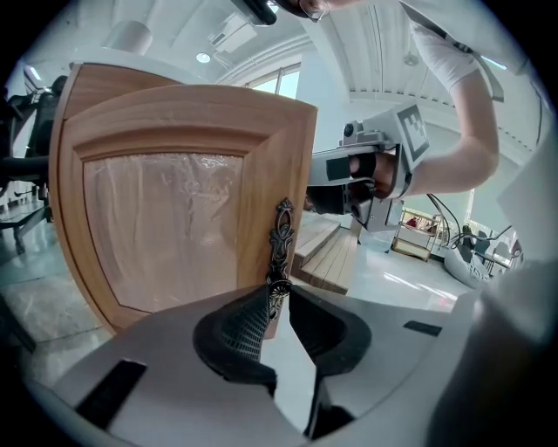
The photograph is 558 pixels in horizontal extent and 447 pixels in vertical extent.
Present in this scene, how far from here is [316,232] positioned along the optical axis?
55.99 inches

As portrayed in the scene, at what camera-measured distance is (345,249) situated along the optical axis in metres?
1.37

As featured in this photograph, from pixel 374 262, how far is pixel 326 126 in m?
2.61

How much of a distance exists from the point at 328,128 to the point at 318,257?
2.55m

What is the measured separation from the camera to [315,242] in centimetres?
115.8

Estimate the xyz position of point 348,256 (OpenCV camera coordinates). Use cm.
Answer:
(71.9, 31.3, 122.3)

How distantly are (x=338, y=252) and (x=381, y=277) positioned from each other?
0.49 metres

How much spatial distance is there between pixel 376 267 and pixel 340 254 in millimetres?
462

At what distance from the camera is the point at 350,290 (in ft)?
2.80

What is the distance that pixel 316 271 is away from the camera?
91.1cm

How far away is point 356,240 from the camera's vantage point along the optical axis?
5.663ft

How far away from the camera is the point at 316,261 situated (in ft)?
3.45

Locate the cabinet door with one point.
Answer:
(173, 217)

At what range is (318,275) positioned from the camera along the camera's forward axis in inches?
34.46

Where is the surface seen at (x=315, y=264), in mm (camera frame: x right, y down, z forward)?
(304, 309, 1007)

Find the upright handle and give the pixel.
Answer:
(282, 241)
